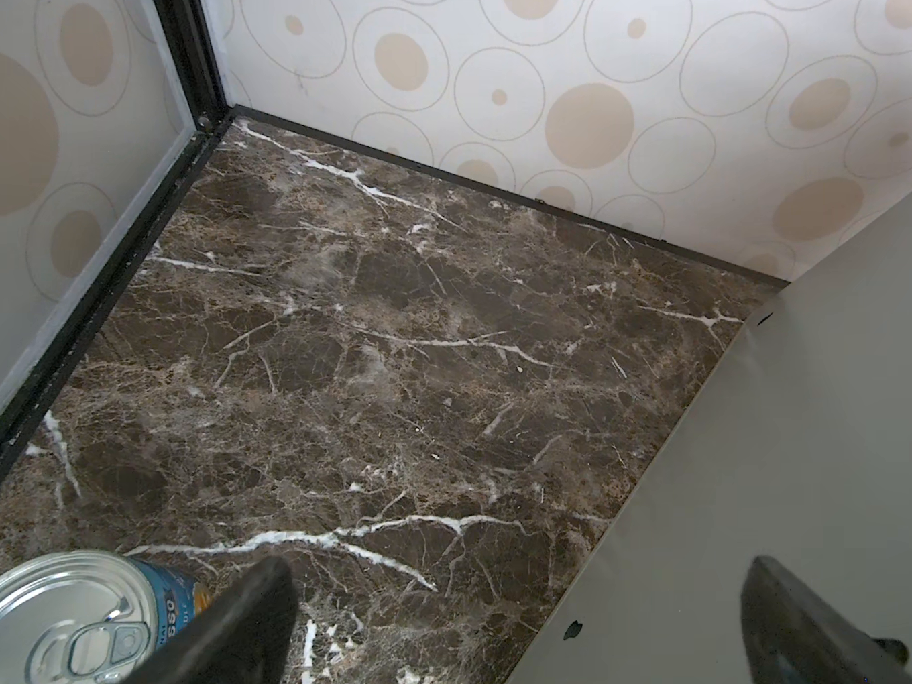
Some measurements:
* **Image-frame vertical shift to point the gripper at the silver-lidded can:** Down
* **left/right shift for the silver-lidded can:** 8.3 inches to the left
